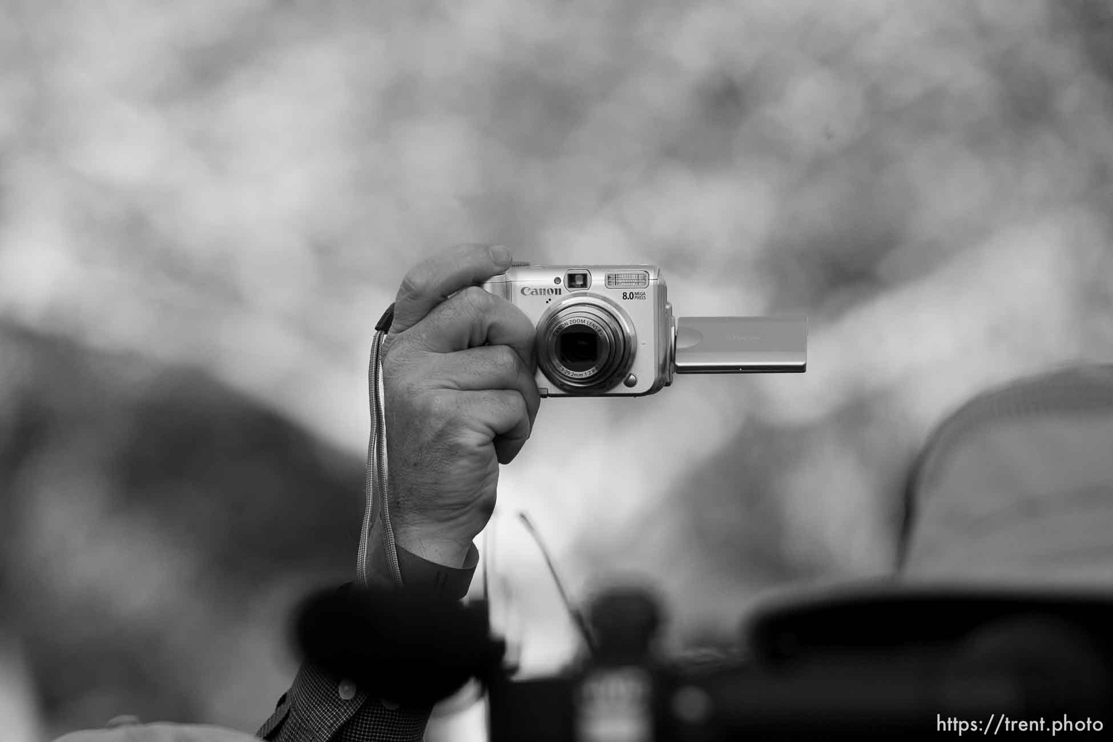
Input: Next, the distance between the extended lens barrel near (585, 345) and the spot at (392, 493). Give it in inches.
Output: roughly 4.8 inches
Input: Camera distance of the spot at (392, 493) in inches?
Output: roughly 33.9 inches
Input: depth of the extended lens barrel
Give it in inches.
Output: roughly 34.5 inches
